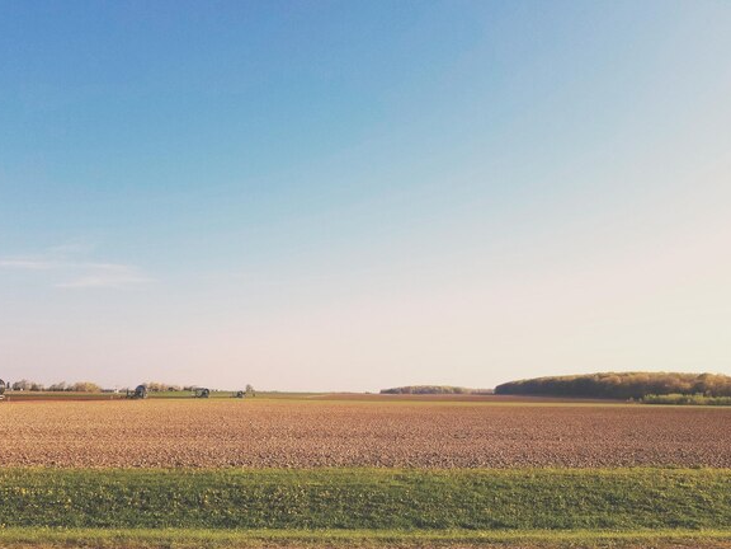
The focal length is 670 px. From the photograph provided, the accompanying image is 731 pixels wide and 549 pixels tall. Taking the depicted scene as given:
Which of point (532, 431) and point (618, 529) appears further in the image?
point (532, 431)

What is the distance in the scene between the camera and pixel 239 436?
45.6 metres

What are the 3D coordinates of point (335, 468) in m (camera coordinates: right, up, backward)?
(-1.29, -8.35, -29.01)

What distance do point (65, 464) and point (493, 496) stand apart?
18508 millimetres

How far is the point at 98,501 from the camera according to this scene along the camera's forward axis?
22.3m

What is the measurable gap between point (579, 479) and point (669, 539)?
772cm

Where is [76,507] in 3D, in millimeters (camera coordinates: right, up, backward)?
(-9296, -7507, -21632)

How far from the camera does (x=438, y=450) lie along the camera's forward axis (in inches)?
1503

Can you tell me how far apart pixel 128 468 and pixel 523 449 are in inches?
881

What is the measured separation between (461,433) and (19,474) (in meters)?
32.2

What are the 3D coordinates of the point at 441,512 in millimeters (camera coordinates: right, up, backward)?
(2465, -7781, -22011)

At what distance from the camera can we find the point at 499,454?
36319 mm

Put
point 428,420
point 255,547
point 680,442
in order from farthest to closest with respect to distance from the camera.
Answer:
point 428,420, point 680,442, point 255,547

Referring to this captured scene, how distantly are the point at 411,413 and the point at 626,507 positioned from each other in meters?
56.8

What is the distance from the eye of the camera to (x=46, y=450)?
115ft

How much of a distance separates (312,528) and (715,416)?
73.2 m

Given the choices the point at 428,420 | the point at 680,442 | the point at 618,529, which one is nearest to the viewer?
the point at 618,529

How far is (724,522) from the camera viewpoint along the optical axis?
72.0 ft

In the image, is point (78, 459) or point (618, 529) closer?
point (618, 529)

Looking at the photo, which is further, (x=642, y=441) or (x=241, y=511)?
(x=642, y=441)

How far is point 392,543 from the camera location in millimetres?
17939

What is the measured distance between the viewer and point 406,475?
2666 cm

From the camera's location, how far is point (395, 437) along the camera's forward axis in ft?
152
